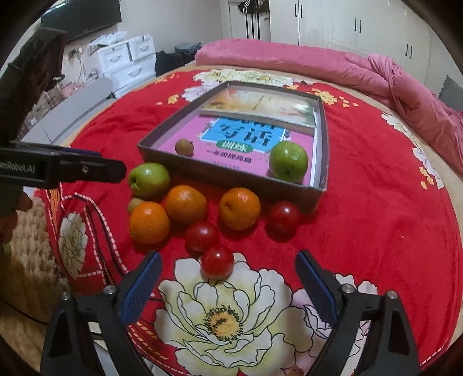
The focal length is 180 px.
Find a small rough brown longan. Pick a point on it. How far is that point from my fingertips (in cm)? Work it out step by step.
Where the fingertips would meet: pixel (231, 251), depth ≈ 12.9 cm
Small rough brown longan: pixel (184, 147), depth ≈ 20.7 cm
Forward = object depth − fingertip depth = 20.7 − 12.9 = 7.8 cm
Right of the fingertips ≈ -5.8 cm
Down from the fingertips ≈ -10.5 cm
Distance = √(forward² + right² + down²) = √(7.8² + (-5.8)² + (-10.5)²) = 14.3 cm
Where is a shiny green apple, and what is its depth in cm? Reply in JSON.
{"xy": [288, 161], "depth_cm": 16.3}
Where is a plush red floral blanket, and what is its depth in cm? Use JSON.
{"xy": [362, 208], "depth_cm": 15.9}
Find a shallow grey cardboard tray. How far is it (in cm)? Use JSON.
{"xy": [231, 178], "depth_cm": 17.0}
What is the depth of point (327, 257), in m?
0.134
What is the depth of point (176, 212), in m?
0.155
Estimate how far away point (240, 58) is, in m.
0.583
